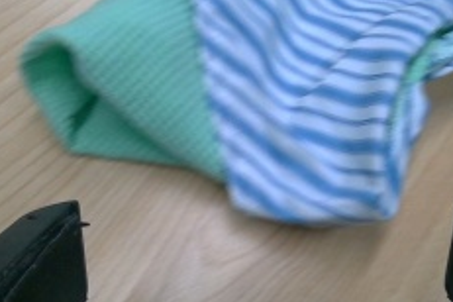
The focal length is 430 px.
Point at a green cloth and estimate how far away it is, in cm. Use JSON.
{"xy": [110, 67], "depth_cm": 14.1}
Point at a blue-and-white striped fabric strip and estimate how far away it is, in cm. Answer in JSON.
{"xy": [330, 34], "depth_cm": 16.6}
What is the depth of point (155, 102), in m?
0.145
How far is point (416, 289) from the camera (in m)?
0.137
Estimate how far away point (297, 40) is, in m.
0.164
